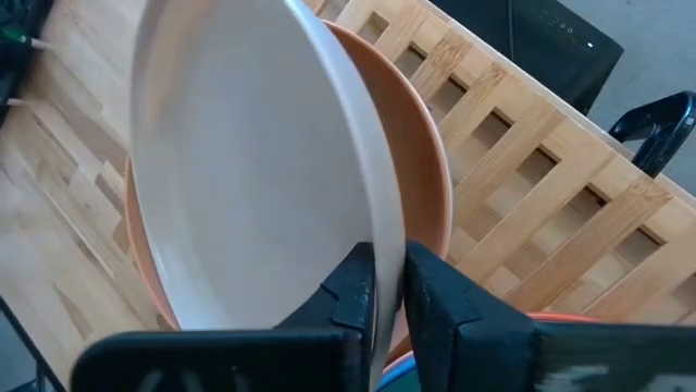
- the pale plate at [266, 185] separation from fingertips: 2.7 inches.
